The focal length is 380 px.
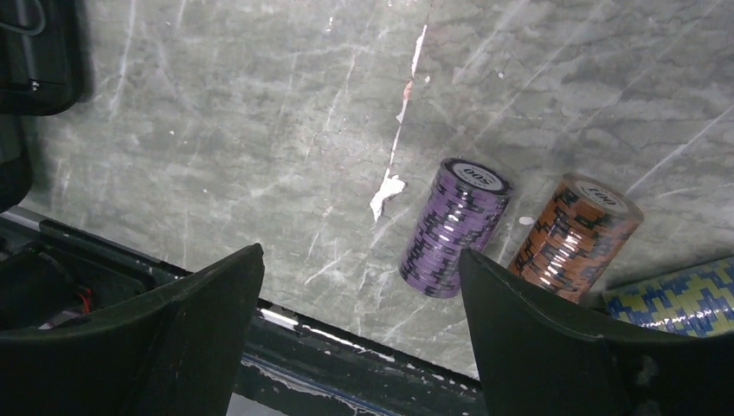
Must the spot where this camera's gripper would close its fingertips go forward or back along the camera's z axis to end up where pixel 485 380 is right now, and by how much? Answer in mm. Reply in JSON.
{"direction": "back", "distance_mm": 34}

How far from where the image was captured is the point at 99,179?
291 mm

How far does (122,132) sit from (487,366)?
0.280 m

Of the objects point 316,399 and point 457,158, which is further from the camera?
point 316,399

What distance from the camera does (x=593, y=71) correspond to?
0.574 feet

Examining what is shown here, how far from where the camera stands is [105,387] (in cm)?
6.4

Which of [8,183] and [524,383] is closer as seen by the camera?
[524,383]

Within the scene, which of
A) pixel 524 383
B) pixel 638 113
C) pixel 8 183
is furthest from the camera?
pixel 8 183

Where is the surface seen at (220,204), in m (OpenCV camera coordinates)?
(-0.110, -0.002, 0.269)

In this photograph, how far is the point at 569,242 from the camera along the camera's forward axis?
174 mm

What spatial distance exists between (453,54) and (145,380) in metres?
0.180

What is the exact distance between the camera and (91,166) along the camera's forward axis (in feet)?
0.942

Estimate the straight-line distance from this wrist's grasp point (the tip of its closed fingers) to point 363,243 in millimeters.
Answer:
102

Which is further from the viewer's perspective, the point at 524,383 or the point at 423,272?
the point at 423,272

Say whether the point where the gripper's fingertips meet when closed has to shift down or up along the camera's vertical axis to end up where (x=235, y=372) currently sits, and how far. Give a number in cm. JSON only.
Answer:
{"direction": "down", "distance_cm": 3.7}

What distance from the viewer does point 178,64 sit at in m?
0.230

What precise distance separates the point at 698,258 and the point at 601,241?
0.079 metres

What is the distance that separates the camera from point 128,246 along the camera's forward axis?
0.316 metres

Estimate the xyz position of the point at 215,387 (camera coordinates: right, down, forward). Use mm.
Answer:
(-45, 52, 107)

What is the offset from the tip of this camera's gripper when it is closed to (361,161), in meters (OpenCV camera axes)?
(-0.002, -0.045, 0.077)

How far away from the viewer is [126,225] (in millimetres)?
305

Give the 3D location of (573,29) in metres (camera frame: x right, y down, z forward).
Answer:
(0.091, -0.081, 0.170)

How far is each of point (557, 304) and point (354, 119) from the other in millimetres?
157

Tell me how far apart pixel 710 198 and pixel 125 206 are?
0.382 meters

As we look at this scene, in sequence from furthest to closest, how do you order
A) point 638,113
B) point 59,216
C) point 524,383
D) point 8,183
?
point 59,216 → point 8,183 → point 638,113 → point 524,383

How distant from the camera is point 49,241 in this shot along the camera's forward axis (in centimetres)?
33.1

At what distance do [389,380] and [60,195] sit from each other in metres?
0.313
